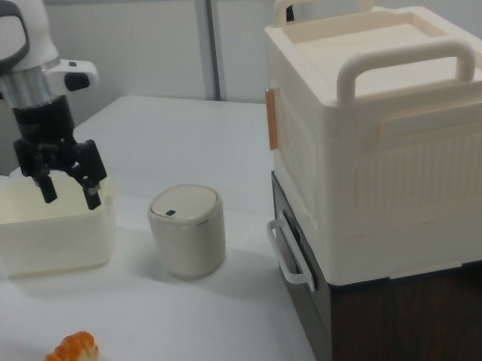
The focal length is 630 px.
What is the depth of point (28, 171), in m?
0.96
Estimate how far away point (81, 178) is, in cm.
90.0
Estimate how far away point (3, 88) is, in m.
0.84
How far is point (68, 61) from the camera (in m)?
0.87
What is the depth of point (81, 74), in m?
0.84
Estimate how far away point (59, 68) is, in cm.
83.4
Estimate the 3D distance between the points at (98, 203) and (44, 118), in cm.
14.6
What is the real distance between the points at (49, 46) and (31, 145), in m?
0.15
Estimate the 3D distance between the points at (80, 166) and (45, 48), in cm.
17.0
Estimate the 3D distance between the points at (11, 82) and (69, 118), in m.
0.09
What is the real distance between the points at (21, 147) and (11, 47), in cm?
20.8
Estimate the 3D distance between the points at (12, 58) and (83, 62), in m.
0.13
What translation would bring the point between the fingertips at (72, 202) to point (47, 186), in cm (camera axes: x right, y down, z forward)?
-4.1, -2.6, 1.1
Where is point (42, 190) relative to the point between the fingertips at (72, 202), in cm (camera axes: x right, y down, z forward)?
-4.7, -1.9, 0.5
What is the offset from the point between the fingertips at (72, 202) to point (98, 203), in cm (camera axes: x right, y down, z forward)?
4.5, 0.3, -3.2
